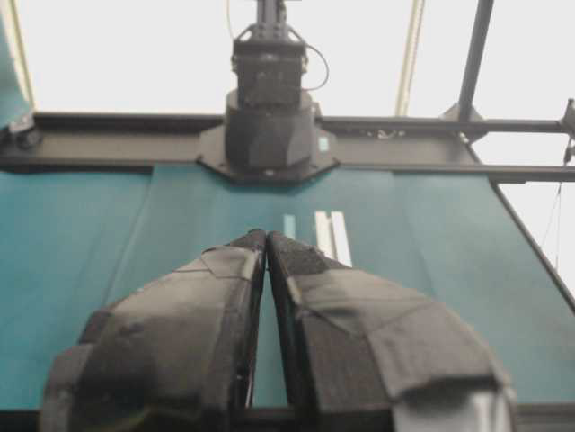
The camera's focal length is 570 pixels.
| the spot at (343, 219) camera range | 631 mm |
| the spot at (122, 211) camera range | 665 mm |
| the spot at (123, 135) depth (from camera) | 830 mm |
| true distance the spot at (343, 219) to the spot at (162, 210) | 203 mm |
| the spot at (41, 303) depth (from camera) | 522 mm |
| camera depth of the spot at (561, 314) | 518 mm |
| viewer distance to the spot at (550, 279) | 563 mm |
